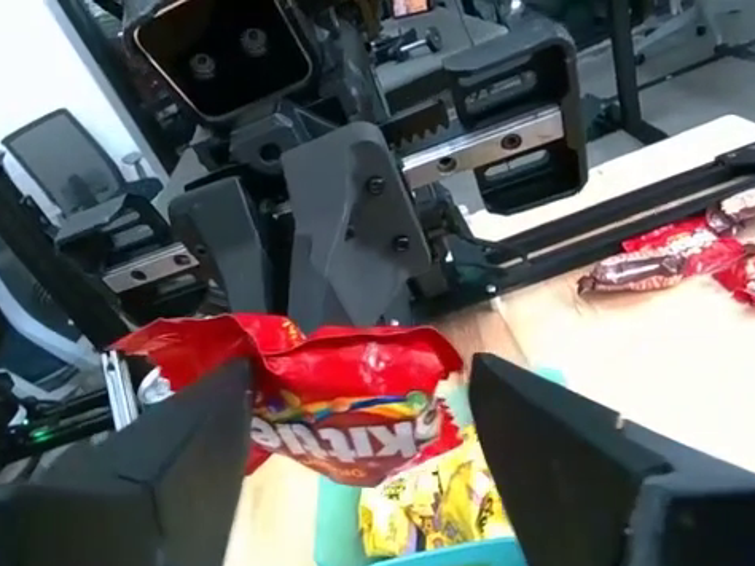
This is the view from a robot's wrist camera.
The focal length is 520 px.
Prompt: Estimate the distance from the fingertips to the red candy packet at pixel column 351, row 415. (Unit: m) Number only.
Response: 0.010

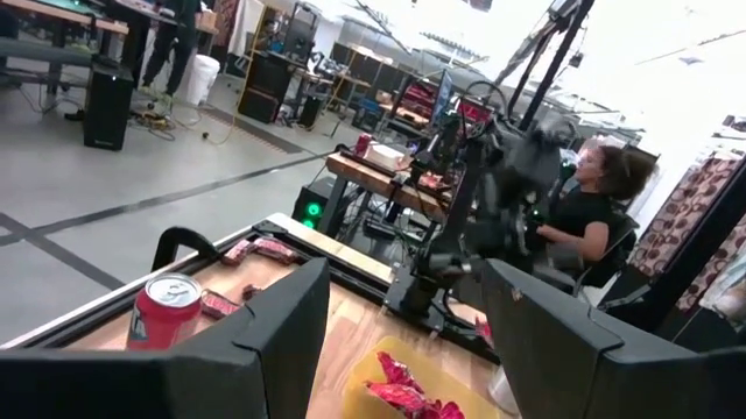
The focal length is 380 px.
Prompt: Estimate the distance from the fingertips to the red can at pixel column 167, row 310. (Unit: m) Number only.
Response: 0.357

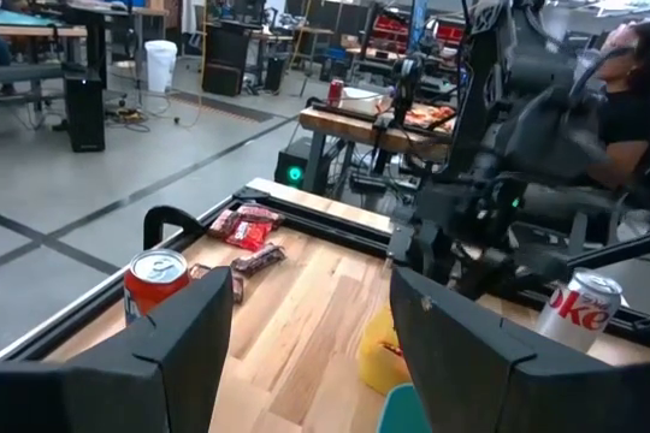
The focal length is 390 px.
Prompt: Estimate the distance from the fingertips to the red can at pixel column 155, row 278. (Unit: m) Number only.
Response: 0.295

